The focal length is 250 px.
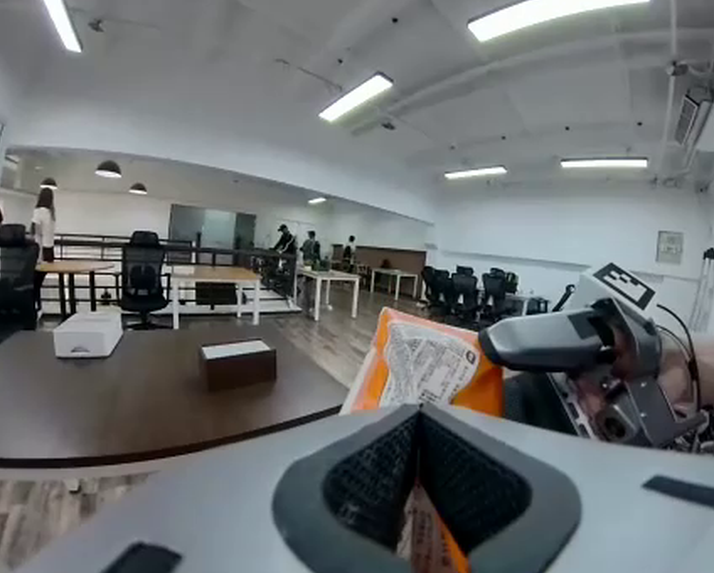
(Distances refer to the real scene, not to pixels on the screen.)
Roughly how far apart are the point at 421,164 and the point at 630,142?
3.908m

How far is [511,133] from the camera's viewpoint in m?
3.080

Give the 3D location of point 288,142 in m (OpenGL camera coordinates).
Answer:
(-1.176, 2.298, -3.851)

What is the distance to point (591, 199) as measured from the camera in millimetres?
3158

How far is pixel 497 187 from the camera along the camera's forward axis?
15.121ft

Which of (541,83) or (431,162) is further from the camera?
(431,162)

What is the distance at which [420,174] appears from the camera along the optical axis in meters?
5.505

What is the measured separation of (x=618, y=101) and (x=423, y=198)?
4.347 m

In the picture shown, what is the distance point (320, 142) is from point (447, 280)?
332.3 cm

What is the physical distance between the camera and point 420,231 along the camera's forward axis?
5884 mm

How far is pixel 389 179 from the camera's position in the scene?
5077 mm

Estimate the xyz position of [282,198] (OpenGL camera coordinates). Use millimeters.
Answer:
(-1956, 2224, -6378)

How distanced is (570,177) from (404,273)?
410.0 cm

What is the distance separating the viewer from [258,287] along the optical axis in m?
2.988

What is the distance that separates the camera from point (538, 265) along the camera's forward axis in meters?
4.052

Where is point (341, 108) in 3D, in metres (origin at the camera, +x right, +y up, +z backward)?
(-0.260, 2.008, -2.586)

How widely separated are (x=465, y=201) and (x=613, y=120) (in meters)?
3.466

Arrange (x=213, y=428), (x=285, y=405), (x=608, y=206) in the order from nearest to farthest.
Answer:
(x=213, y=428)
(x=285, y=405)
(x=608, y=206)

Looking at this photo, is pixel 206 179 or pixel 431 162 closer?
pixel 431 162

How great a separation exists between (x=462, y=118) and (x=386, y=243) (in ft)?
11.140

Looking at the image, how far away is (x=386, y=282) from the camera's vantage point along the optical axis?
6.403 m

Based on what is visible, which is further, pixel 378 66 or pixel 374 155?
pixel 374 155

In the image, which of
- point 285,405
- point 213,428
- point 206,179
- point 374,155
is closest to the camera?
point 213,428
